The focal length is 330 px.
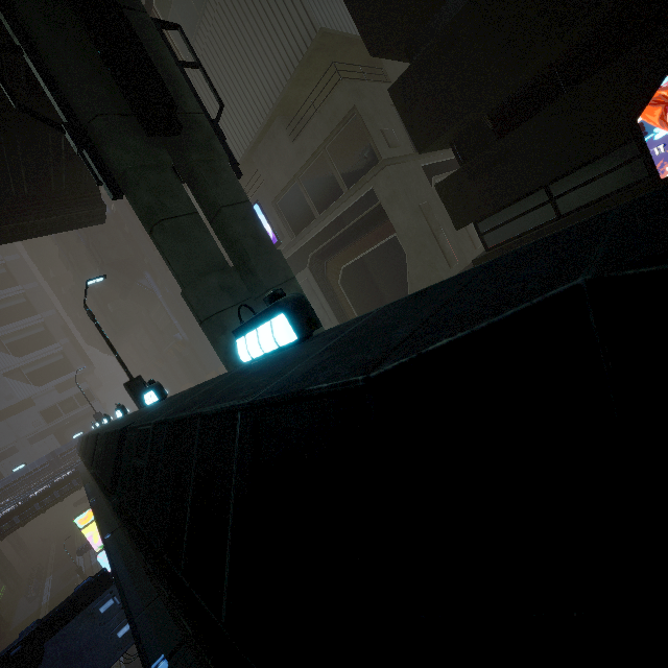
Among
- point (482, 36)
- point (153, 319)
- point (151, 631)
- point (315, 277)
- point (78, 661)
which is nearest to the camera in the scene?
point (151, 631)

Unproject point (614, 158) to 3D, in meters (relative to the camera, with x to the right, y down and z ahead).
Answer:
(6.31, -3.96, 7.52)

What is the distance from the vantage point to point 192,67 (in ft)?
23.2

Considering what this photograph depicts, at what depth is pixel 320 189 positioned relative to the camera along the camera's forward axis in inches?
725

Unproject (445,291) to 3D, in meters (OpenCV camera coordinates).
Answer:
(0.52, -0.20, 1.57)

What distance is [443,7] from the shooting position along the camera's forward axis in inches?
357

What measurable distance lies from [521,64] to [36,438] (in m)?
77.9

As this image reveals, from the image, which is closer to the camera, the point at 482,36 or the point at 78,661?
the point at 482,36

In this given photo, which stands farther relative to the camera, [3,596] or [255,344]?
[3,596]

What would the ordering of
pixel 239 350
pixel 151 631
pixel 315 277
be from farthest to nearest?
pixel 315 277
pixel 151 631
pixel 239 350

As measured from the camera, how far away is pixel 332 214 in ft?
60.3

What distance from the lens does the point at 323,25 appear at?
14.7m

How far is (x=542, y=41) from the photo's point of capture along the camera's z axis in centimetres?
718

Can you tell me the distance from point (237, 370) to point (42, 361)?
7649 centimetres

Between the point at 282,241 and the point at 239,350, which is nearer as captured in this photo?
the point at 239,350

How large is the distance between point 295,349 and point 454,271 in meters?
15.7

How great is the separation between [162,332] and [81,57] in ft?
146

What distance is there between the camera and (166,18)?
20.8 metres

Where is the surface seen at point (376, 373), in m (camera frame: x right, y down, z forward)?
(0.12, 0.11, 0.94)

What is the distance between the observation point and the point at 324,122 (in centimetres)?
1625

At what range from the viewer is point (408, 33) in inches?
372

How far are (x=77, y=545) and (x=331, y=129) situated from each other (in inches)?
2582

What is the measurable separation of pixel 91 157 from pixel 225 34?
1815cm
